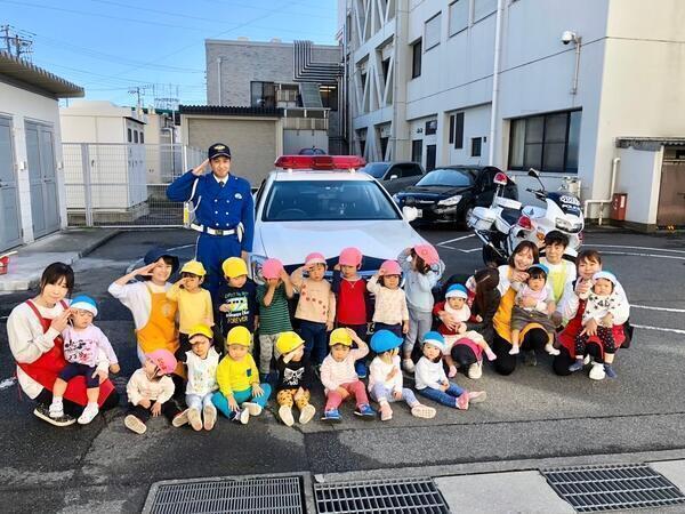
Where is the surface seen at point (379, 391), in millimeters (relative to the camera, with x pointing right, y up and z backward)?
(268, -969, -4043)

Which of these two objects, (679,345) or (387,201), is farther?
(387,201)

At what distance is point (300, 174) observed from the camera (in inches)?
266

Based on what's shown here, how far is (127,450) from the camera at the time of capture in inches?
135

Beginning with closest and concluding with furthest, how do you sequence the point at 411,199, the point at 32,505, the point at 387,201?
the point at 32,505
the point at 387,201
the point at 411,199

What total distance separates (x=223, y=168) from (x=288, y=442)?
2.47m

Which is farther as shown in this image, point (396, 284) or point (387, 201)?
point (387, 201)

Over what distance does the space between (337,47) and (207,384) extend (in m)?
38.5

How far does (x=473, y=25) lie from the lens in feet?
63.3

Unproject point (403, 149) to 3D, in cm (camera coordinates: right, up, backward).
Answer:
(301, 532, -2758)

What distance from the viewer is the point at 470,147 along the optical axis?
20.4 meters

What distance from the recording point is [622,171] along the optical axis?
44.3 ft

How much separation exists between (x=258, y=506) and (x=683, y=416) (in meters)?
3.02

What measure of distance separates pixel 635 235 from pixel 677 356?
27.8 feet

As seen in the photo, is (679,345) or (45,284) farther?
(679,345)

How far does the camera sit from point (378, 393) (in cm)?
403

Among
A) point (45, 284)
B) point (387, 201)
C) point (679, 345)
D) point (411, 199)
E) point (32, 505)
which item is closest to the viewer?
point (32, 505)

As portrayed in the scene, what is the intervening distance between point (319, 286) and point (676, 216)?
11961 millimetres

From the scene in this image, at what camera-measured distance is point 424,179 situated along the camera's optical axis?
14.7 meters

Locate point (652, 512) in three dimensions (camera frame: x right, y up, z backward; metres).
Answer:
(1.57, -1.29, -2.84)

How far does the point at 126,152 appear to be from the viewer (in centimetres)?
1395

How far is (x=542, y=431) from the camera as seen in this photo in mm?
3727

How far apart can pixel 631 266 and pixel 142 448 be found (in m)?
8.22
